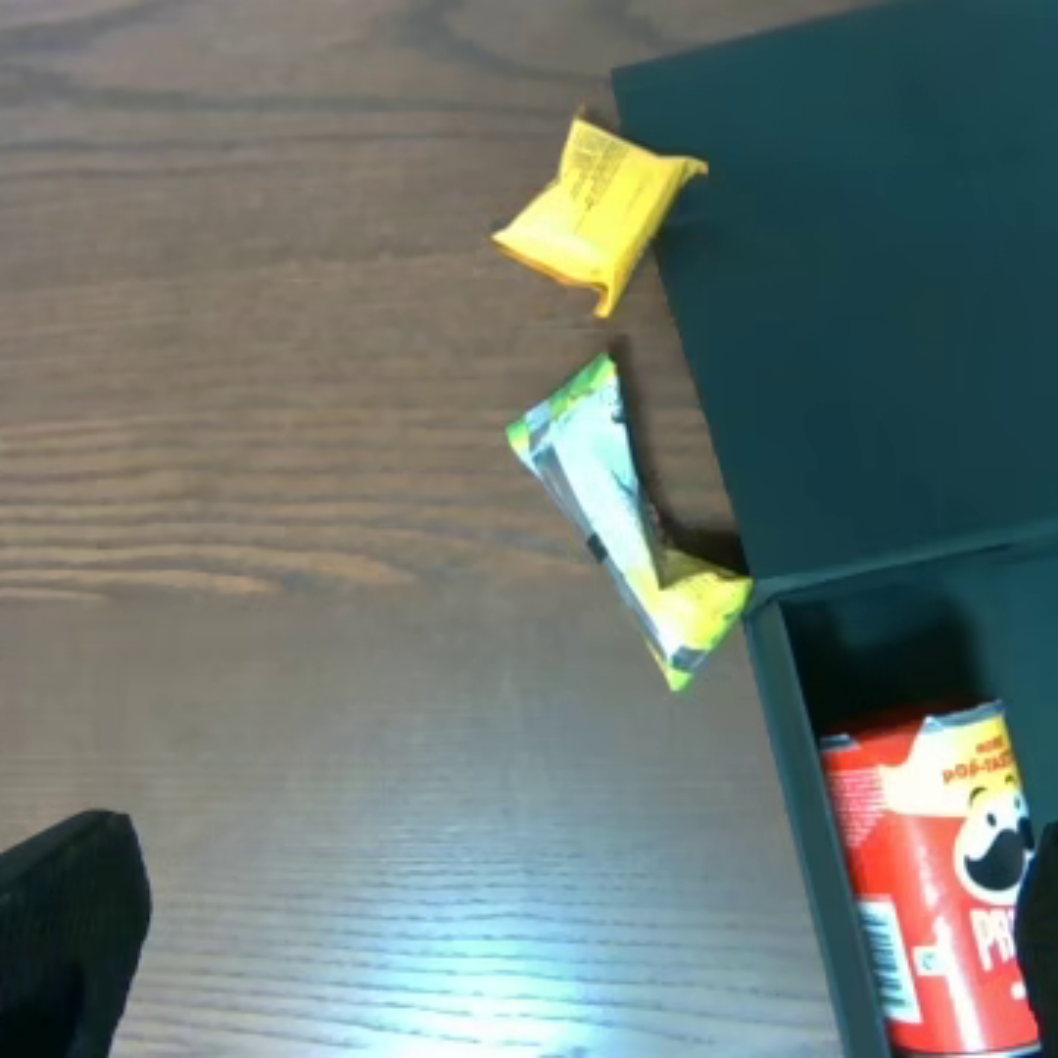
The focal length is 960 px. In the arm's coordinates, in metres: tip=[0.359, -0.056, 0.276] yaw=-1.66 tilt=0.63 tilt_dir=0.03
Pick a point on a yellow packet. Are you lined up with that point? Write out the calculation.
Yellow packet: at (583, 230)
Where the gripper would land if lowered vertically: (631, 737)
Offset right in the picture ≈ -0.019 m
Offset up in the picture ≈ 0.197 m
Picture right, in the arm's axes = (cos(yaw), sin(yaw)) = (cos(-1.66), sin(-1.66)) = (-0.089, -0.996)
Picture up, in the arm's axes = (-sin(yaw), cos(yaw)) = (0.996, -0.089)
Move = offset right × picture right + offset up × picture up = -0.019 × (-0.089, -0.996) + 0.197 × (0.996, -0.089) = (0.198, 0.001) m
New position = tip + move = (0.359, -0.056) + (0.198, 0.001) = (0.557, -0.055) m
Distance to move = √(0.198² + 0.001²) = 0.198 m
Lined up (within 0.02 m)? 0.198 ≥ 0.02, so no
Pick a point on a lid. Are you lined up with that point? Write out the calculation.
Lid: at (1000, 354)
Where the gripper would land if lowered vertically: (631, 737)
Offset right in the picture ≈ 0.129 m
Offset up in the picture ≈ 0.134 m
Picture right, in the arm's axes = (cos(yaw), sin(yaw)) = (cos(-1.66), sin(-1.66)) = (-0.089, -0.996)
Picture up, in the arm's axes = (-sin(yaw), cos(yaw)) = (0.996, -0.089)
Move = offset right × picture right + offset up × picture up = 0.129 × (-0.089, -0.996) + 0.134 × (0.996, -0.089) = (0.122, -0.140) m
New position = tip + move = (0.359, -0.056) + (0.122, -0.140) = (0.481, -0.196) m
Distance to move = √(0.122² + (-0.140)²) = 0.186 m
Lined up (within 0.02 m)? 0.186 ≥ 0.02, so no
